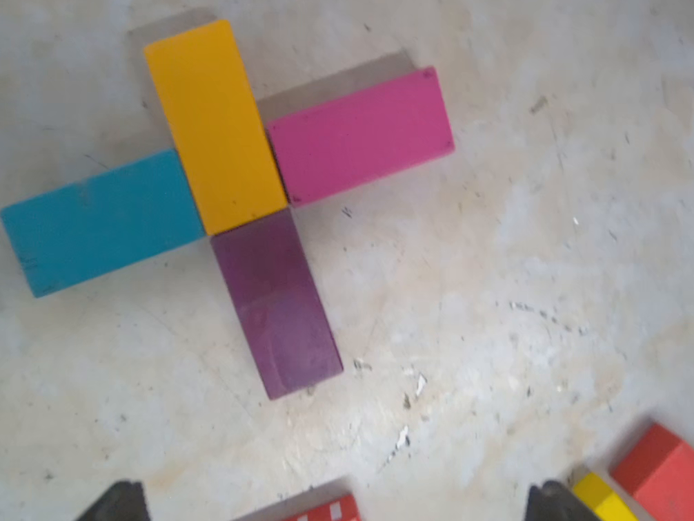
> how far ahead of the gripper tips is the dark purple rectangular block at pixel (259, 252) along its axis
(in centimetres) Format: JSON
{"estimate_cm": 7.4}
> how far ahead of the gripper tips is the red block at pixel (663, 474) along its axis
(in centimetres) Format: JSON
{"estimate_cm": 5.9}
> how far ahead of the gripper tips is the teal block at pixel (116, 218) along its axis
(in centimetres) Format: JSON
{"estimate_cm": 7.3}
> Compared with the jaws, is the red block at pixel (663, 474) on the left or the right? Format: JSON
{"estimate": "right"}
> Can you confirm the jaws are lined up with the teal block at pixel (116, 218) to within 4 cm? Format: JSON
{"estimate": false}
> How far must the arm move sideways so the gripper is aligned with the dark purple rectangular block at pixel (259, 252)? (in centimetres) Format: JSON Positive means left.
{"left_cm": 2.1}
